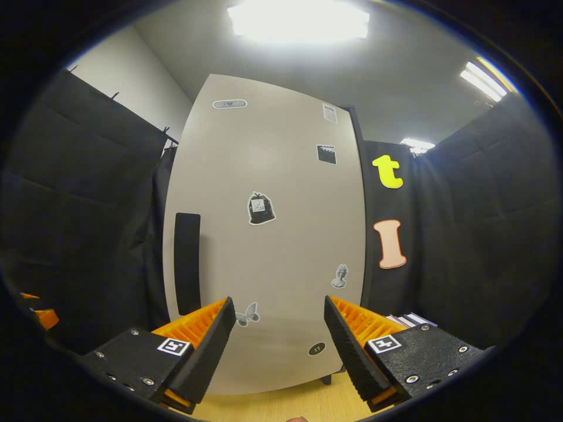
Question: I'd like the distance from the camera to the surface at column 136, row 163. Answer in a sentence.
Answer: The surface at column 136, row 163 has a depth from the camera of 0.870 m.

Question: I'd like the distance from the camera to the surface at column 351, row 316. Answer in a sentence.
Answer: The surface at column 351, row 316 has a depth from the camera of 0.104 m.

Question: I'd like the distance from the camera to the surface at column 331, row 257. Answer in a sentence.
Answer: The surface at column 331, row 257 has a depth from the camera of 0.311 m.

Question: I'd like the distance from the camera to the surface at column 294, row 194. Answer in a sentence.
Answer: The surface at column 294, row 194 has a depth from the camera of 0.300 m.

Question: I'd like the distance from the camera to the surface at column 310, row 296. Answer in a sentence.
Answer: The surface at column 310, row 296 has a depth from the camera of 0.284 m.

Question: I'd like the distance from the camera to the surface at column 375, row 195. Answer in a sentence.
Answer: The surface at column 375, row 195 has a depth from the camera of 0.973 m.

